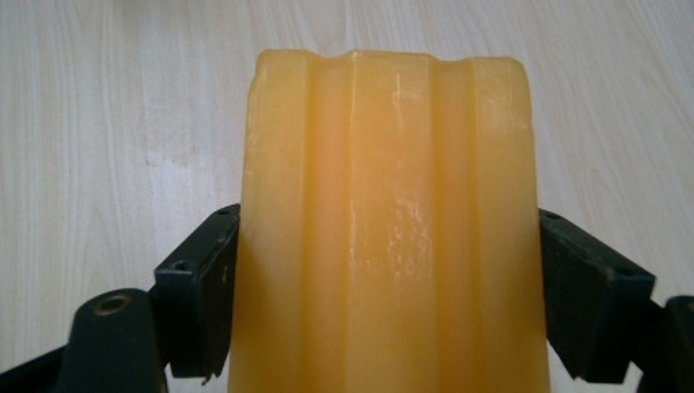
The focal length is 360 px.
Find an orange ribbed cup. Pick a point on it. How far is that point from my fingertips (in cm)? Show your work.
Where the fingertips would meet: at (374, 217), depth ≈ 11.2 cm
Orange ribbed cup: at (385, 228), depth ≈ 7.8 cm
Forward = object depth - fingertip depth = 7.8 - 11.2 = -3.4 cm
Right of the fingertips ≈ 0.0 cm
Down from the fingertips ≈ 0.0 cm
Total distance = sqrt(forward^2 + right^2 + down^2) = sqrt((-3.4)^2 + 0.0^2 + 0.0^2) = 3.4 cm
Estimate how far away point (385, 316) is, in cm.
7.5
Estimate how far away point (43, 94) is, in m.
0.254
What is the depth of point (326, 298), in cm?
7.7
